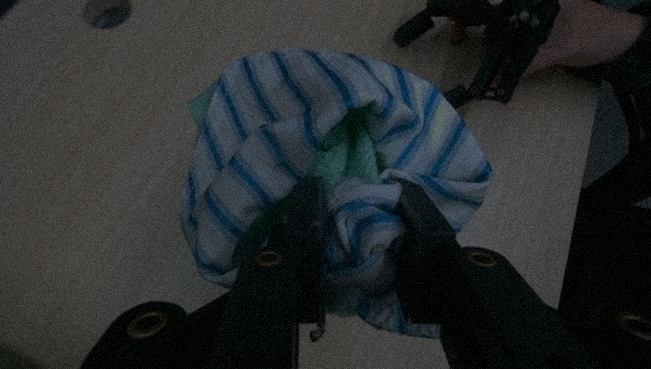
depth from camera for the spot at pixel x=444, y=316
3.0 inches
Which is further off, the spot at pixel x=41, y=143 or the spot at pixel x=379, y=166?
the spot at pixel x=41, y=143
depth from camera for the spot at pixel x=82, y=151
11.8 inches
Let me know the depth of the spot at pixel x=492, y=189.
12.3 inches
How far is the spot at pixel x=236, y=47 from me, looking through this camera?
13.7 inches
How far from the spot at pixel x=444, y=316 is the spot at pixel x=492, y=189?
10.6 inches
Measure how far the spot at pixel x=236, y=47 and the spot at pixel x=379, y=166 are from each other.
11.5 inches
